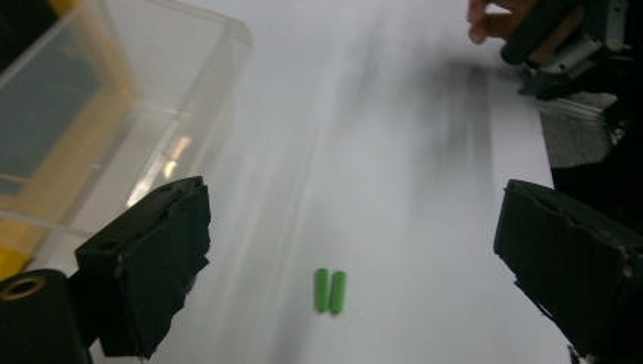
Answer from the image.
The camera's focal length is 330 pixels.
* **pixel of the pegs:** (329, 293)
* **point (72, 18) observed depth:** 149 mm
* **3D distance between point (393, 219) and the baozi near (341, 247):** not in view
* **Euclidean distance point (161, 261) to point (158, 231):** 7 mm
